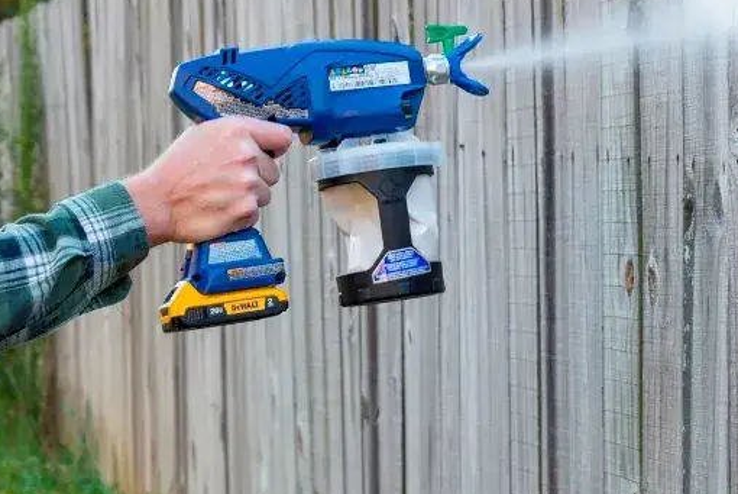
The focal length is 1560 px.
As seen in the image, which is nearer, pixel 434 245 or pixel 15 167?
pixel 434 245

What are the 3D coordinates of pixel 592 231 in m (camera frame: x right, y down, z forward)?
(0.40, -0.03, 2.78)

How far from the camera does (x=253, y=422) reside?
4.82m

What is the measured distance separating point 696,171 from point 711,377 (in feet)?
1.07

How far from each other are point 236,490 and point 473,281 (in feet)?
6.45

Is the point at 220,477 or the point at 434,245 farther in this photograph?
the point at 220,477

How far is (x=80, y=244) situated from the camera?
227 centimetres

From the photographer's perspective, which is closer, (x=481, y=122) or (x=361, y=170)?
(x=361, y=170)

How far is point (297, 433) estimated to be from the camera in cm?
440

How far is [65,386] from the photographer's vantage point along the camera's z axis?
8.55 metres

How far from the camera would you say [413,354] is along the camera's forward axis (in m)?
3.58

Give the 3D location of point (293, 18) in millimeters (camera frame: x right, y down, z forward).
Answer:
(-214, -646, 4409)

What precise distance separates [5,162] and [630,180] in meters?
7.02

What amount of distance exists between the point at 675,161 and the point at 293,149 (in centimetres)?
182

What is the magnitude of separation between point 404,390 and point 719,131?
1.44 meters

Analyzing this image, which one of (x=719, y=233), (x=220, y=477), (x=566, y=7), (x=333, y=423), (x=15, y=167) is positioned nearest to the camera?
(x=719, y=233)

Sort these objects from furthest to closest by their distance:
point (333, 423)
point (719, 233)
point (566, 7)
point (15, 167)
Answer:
point (15, 167), point (333, 423), point (566, 7), point (719, 233)

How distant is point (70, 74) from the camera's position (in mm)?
7713

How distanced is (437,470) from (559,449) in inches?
23.9

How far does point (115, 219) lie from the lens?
90.8 inches

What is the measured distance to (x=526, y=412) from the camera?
304cm

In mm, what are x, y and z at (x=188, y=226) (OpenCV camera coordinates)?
(-270, -31, 2370)

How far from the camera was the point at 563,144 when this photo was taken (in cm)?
289
